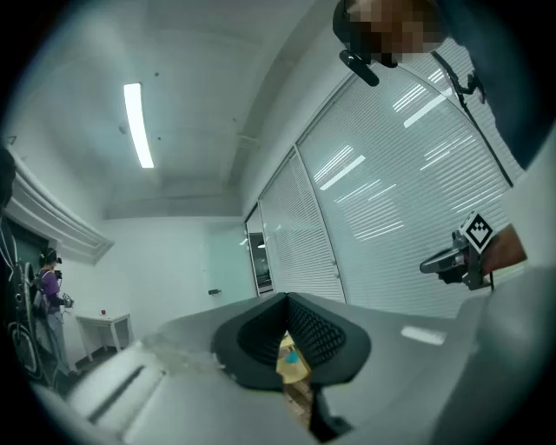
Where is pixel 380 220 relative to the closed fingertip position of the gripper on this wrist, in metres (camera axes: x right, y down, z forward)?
(0.567, -0.071, 0.544)

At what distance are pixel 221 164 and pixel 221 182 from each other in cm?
50.3

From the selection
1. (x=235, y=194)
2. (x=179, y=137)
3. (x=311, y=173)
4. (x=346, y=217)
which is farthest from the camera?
(x=235, y=194)

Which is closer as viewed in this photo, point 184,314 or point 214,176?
point 184,314

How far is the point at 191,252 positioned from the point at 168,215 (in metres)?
0.853

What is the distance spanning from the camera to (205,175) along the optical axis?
2.458 meters

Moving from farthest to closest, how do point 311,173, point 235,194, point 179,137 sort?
point 235,194, point 179,137, point 311,173

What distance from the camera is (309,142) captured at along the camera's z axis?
1085mm

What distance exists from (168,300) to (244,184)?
253.7 cm

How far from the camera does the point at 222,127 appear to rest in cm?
164.9

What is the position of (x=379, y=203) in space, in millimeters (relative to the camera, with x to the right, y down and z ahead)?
(572, -113, 654)

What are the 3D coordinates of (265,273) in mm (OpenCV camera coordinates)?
(-366, 1203, 3015)

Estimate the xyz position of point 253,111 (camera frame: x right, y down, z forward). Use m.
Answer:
(-0.397, -1.618, 1.539)

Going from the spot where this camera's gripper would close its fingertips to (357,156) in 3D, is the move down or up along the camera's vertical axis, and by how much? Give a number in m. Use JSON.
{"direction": "up", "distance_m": 0.492}

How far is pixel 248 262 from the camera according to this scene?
8.134 feet

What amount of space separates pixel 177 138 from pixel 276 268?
2479 millimetres

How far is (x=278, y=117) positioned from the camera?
1412mm

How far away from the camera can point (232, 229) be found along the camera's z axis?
2.551 metres

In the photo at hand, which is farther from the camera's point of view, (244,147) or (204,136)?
(244,147)

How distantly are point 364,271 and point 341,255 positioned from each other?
0.189 metres

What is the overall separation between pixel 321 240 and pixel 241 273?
188.2cm

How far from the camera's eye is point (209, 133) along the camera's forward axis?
1665 mm

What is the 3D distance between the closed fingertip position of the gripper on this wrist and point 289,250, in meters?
1.318

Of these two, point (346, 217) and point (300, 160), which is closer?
point (346, 217)

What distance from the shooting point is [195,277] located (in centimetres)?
194.2

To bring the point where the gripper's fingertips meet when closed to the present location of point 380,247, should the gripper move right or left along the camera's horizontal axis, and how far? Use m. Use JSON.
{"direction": "right", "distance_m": 0.574}

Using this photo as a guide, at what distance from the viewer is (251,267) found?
246.9cm
